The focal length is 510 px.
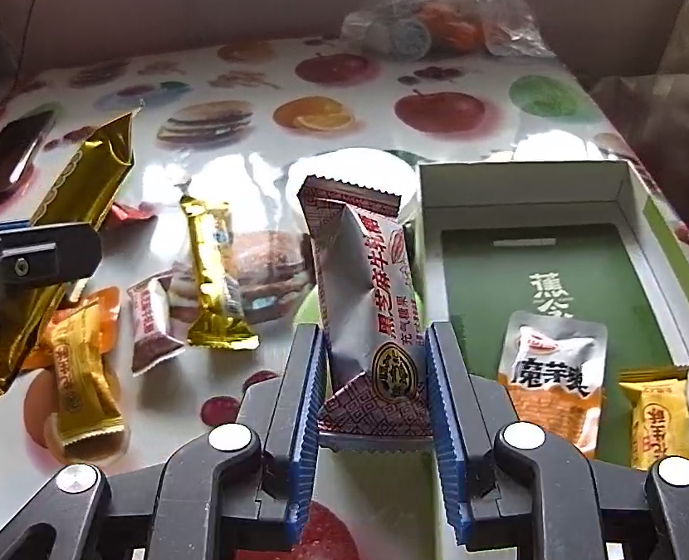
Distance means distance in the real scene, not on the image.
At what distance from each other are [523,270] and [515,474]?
228mm

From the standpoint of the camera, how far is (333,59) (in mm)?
543

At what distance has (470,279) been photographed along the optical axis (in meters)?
0.287

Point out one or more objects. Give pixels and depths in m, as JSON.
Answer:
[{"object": "open green-lined cardboard box", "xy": [646, 214], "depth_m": 0.276}, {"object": "small yellow packet", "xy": [658, 418], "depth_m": 0.190}, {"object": "white-and-red wrapped candy packet", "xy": [364, 306], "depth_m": 0.117}]

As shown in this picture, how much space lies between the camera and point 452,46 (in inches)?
20.32

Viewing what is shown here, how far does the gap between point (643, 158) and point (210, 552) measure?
2.191 feet

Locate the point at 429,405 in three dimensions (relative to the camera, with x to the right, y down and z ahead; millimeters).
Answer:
(18, 28, 110)

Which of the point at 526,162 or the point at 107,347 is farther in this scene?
the point at 526,162

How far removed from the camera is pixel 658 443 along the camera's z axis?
0.598ft

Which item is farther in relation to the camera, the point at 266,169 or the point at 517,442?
the point at 266,169

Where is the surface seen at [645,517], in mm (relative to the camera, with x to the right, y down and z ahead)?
(46, 39, 64)

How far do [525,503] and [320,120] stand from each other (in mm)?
411

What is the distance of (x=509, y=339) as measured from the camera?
9.90 inches

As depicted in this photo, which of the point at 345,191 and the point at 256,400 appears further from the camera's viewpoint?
the point at 345,191

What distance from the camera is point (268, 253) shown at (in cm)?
32.3

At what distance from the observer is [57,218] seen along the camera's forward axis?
0.155m

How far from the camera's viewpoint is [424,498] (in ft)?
0.679
